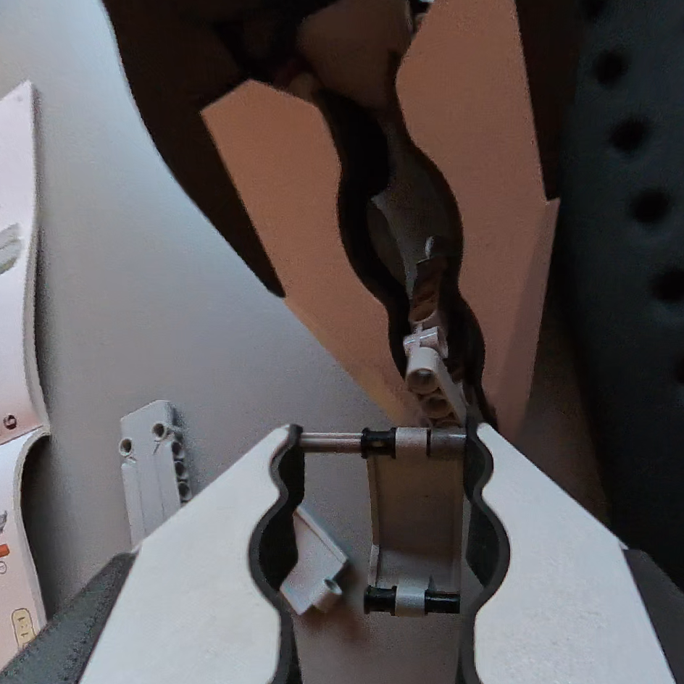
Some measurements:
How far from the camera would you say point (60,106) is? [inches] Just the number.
12.8
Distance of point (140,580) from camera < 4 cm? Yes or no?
No.
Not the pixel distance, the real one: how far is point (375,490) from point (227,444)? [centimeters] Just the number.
8.7
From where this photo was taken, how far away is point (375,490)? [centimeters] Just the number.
13.8
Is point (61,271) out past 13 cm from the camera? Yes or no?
Yes.
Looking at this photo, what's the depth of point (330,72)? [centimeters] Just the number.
15.0
